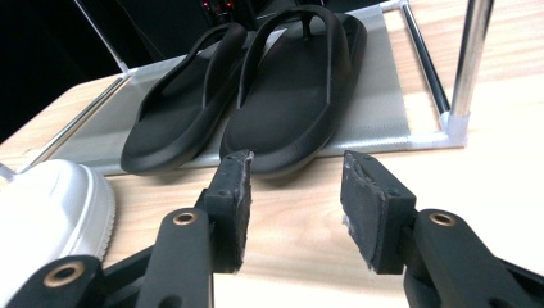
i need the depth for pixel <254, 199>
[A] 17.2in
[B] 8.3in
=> B
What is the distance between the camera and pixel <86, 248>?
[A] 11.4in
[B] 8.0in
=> B
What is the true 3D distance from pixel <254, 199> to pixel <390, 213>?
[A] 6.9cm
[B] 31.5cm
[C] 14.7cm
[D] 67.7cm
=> C
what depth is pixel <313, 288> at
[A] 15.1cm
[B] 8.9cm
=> A
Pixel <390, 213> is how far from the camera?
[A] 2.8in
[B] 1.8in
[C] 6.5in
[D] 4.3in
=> A
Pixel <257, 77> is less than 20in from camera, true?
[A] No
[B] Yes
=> B
